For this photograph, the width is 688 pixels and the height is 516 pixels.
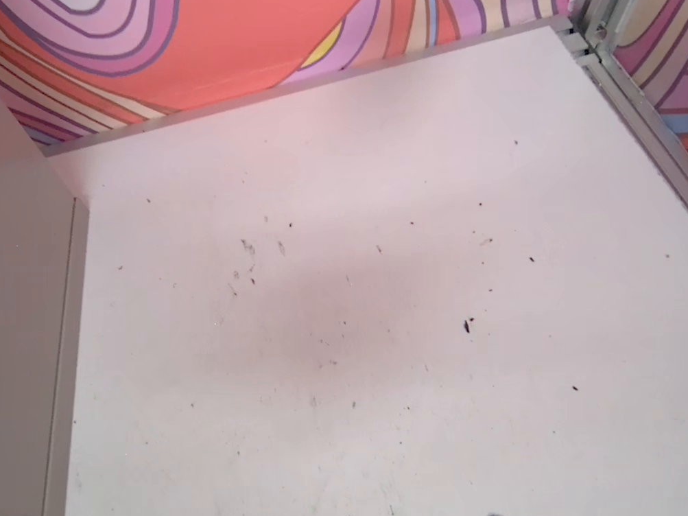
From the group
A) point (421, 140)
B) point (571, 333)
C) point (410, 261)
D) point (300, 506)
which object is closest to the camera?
point (300, 506)

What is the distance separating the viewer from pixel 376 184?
393mm

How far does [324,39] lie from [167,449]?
37.7cm

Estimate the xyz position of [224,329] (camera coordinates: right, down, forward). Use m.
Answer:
(-0.090, 0.049, 0.328)

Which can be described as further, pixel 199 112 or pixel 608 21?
pixel 608 21

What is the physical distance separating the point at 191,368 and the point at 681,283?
324mm

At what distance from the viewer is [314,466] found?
0.919ft

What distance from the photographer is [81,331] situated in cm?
32.6

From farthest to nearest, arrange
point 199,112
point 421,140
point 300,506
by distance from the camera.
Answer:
point 199,112 > point 421,140 > point 300,506

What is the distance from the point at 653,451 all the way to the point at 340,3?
0.395 metres

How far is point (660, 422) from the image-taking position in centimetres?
29.8

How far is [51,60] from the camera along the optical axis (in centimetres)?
39.8

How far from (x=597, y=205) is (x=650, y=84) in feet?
0.602

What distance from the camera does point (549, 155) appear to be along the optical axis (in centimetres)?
40.1

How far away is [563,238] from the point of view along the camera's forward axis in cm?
36.2

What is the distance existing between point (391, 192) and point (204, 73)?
22.4 cm

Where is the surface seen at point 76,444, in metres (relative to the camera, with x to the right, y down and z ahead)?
(-0.184, 0.120, 0.283)

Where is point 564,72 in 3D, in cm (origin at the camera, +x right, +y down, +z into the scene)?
(17.9, -14.6, 44.6)

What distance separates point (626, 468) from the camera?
0.285m

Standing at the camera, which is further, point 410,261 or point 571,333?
point 410,261

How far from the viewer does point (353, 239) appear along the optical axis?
0.365m

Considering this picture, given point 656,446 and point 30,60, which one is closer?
point 656,446

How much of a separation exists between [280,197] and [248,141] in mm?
72
